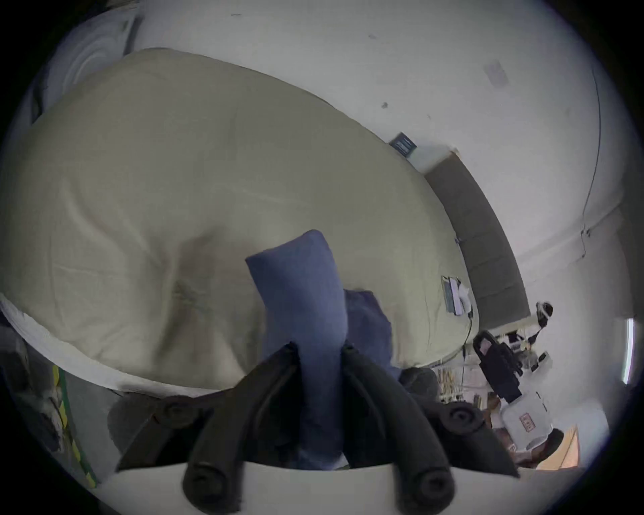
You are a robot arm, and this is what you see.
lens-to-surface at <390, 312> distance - 389 mm
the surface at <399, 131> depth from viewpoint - 974 mm
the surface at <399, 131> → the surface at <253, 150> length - 1075 mm
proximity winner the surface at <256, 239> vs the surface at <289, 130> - The surface at <256, 239>
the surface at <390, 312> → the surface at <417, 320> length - 119 mm
